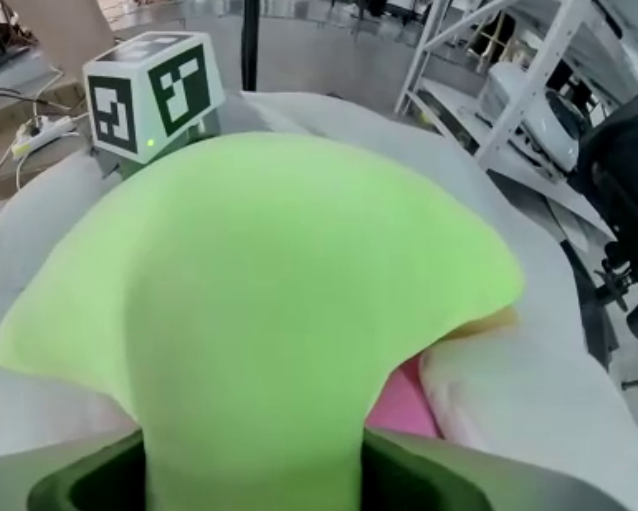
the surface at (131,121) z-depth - 13.0 cm.
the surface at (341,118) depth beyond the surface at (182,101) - 27.9 cm.
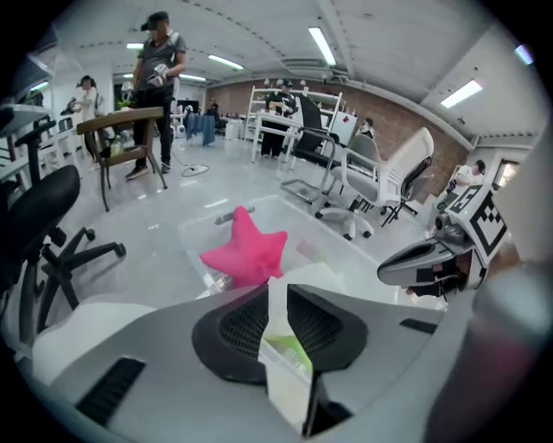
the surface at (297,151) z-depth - 123.1 cm.
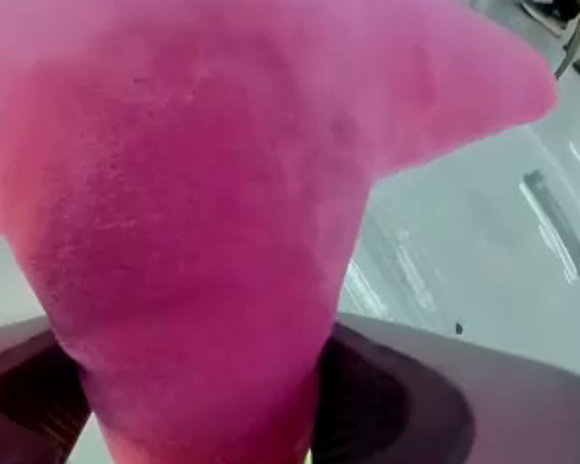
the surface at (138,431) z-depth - 6.9 cm.
